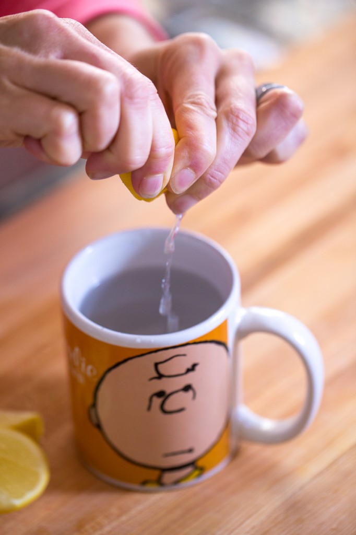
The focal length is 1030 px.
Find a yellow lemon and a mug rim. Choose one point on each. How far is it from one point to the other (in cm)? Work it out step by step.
Yellow lemon: pixel (128, 178), depth ≈ 43.1 cm
Mug rim: pixel (148, 339), depth ≈ 46.6 cm
Offset across the image ≈ 7.0 cm
Depth offset = 46.6 - 43.1 = 3.5 cm
Distance = √(offset across the image² + depth offset²) = √(7.0² + 3.5²) = 7.8 cm
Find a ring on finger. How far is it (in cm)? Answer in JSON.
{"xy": [267, 89], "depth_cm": 51.3}
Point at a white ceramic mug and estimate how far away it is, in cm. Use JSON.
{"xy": [170, 372], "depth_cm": 47.5}
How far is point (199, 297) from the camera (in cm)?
52.6
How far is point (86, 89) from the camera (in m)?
0.39
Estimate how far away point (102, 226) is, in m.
0.66
